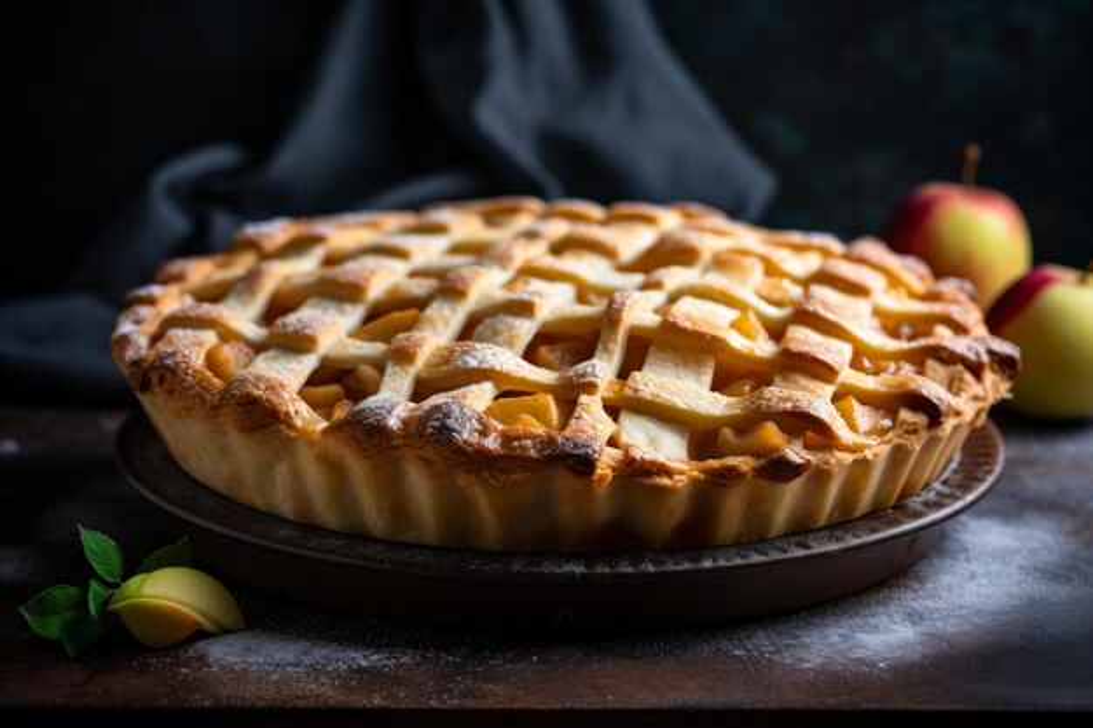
The image puts the red and yellow apple seen at (964, 233) at a depth of 38.4 inches.
The distance between the camera and the metal pie pan seen at (550, 575) comes out to 25.4 inches.
By my estimate, the green apple slice seen at (175, 606) is 25.8 inches from the camera.
Comparing the point at (254, 487) with the point at (872, 11), the object at greater depth is the point at (872, 11).
The range from the camera to the point at (407, 421) is 25.9 inches.
Relative to the camera, the point at (914, 88) sits at a depth of 43.4 inches.
